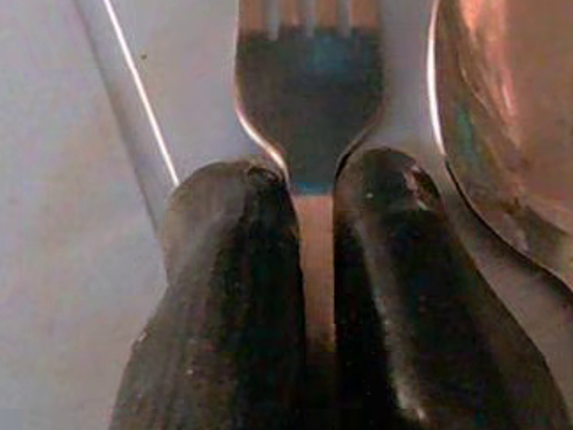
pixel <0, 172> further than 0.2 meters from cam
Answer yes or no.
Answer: no
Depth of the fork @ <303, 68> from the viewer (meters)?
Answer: 0.105 meters
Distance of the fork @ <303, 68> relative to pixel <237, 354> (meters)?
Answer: 0.055 meters
